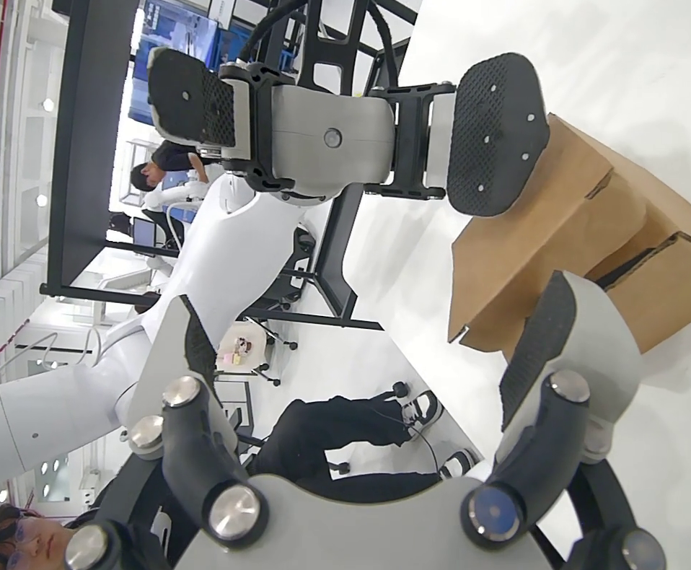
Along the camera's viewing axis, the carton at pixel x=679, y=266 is 119 millimetres out.
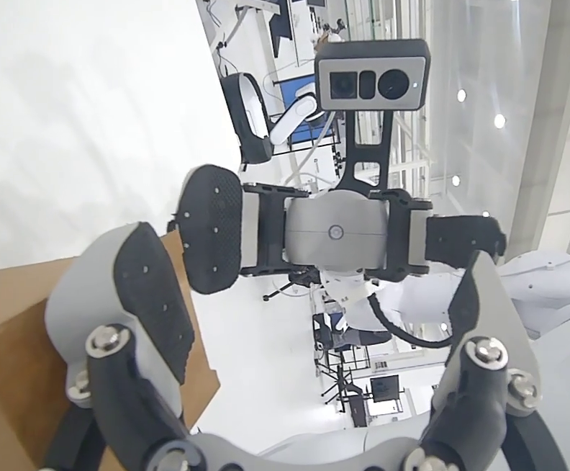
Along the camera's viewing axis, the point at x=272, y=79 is 4127 millimetres out.
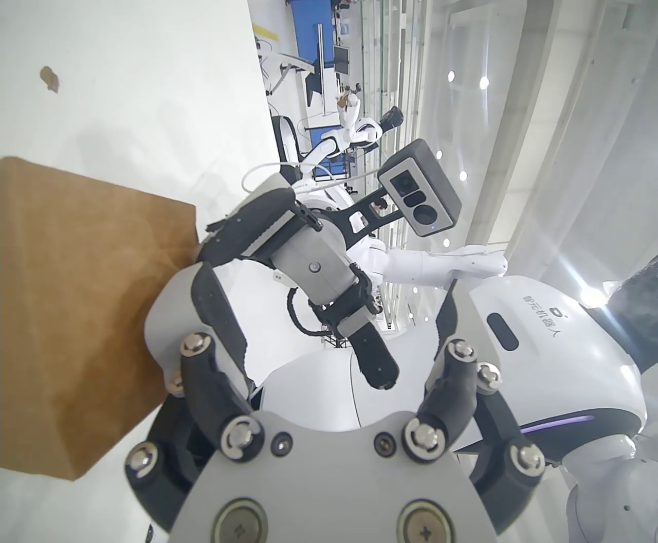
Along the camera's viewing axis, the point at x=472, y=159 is 5385 millimetres out.
